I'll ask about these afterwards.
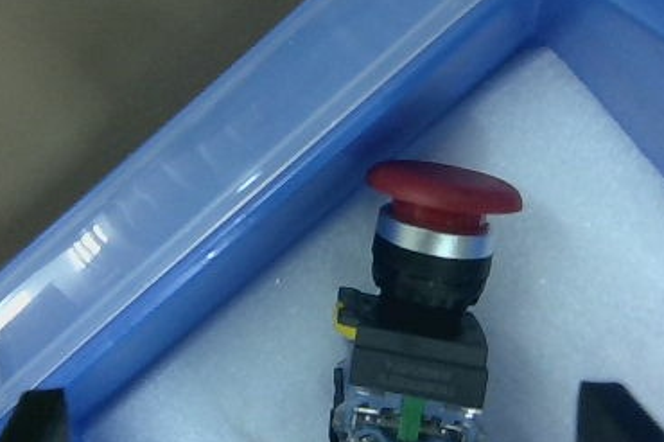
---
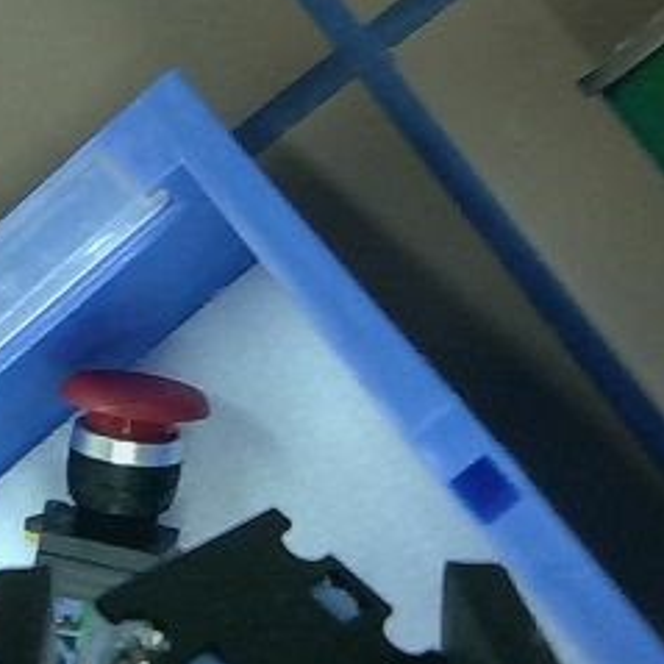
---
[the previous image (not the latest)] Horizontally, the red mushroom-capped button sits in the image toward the right.
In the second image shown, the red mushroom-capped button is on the left.
